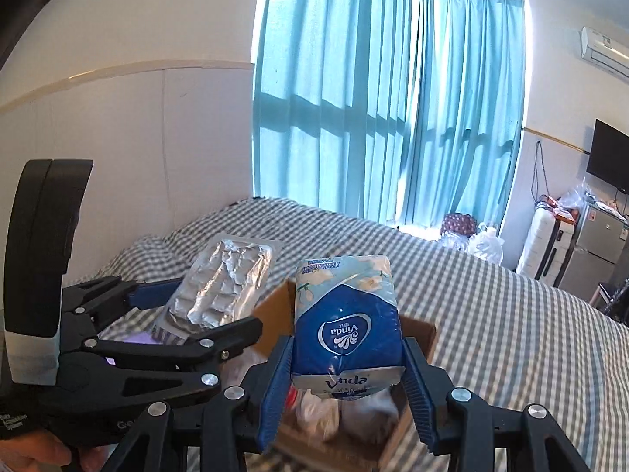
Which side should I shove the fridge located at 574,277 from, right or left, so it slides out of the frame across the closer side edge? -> Left
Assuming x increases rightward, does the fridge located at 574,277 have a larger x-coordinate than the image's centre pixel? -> Yes
